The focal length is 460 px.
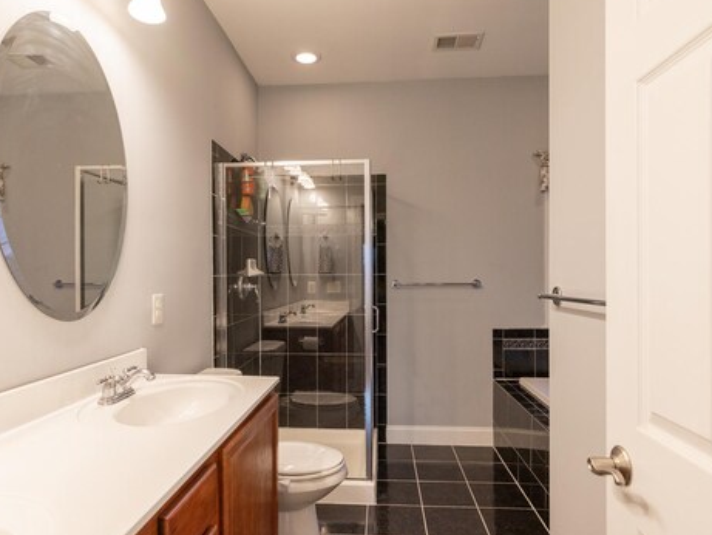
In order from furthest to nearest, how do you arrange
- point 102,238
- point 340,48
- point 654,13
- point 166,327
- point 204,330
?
point 340,48
point 204,330
point 166,327
point 102,238
point 654,13

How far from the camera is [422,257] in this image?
11.3ft

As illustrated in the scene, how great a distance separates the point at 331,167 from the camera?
2761 mm

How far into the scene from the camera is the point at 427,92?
3.47 meters

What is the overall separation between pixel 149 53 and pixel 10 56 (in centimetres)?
77

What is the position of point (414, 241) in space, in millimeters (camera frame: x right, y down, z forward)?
(425, -184, 3452)

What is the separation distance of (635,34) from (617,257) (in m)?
0.38

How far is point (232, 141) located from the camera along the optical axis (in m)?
2.87

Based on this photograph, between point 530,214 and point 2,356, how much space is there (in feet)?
10.5

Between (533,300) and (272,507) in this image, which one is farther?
(533,300)

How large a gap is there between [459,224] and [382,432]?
1.62 metres

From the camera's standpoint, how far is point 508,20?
2.71 metres

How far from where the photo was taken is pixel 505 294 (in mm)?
3406

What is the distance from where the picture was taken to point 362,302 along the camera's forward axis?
9.00 feet

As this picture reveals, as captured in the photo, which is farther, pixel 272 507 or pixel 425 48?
pixel 425 48

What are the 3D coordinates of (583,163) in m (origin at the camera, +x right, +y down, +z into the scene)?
(0.67, -0.31, 1.43)

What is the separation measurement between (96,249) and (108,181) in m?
0.24

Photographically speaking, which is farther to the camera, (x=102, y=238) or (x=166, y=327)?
(x=166, y=327)

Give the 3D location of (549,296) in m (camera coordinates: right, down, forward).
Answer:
(0.63, 0.10, 1.55)

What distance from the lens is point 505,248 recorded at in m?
3.42

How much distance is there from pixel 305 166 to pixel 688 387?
2338 millimetres

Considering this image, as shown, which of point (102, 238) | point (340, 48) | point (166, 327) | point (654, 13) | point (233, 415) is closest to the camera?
point (654, 13)

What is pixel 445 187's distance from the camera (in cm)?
345
